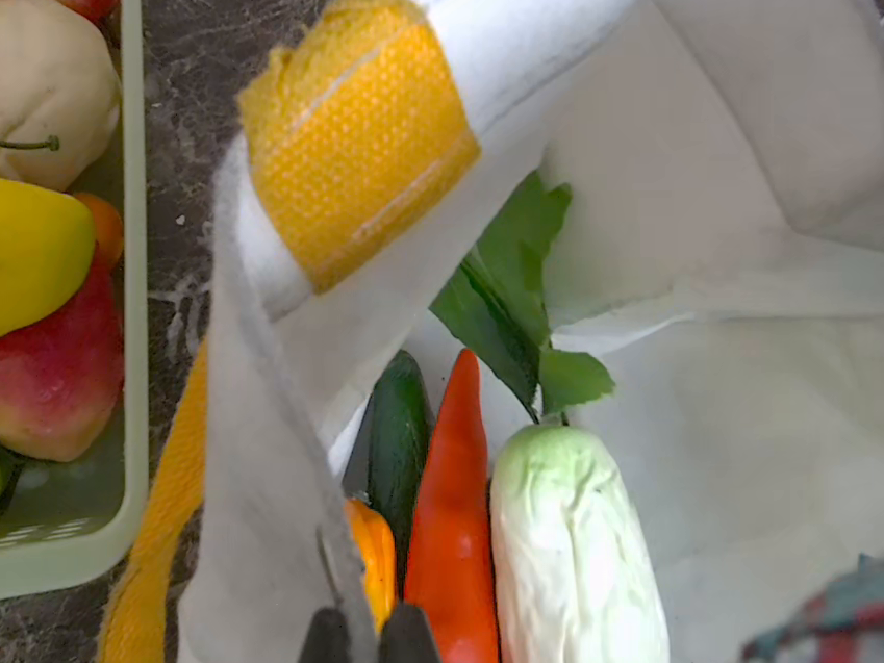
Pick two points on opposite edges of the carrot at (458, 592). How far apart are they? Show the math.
Actual span ≈ 2.9 cm
Edges: (405, 596), (492, 591)
Apparent span = √((492 - 405)² + (596 - 591)²) = 87 px
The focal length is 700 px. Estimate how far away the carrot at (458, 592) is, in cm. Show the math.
Distance = focal length · actual span / apparent span = 700 · 2.9 / 87 = 23.3 cm
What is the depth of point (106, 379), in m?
0.23
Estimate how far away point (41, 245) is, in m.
0.20
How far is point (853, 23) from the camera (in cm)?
11.5
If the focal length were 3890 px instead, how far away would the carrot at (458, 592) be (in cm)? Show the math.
Distance = focal length · actual span / apparent span = 3890 · 2.9 / 87 = 129.7 cm
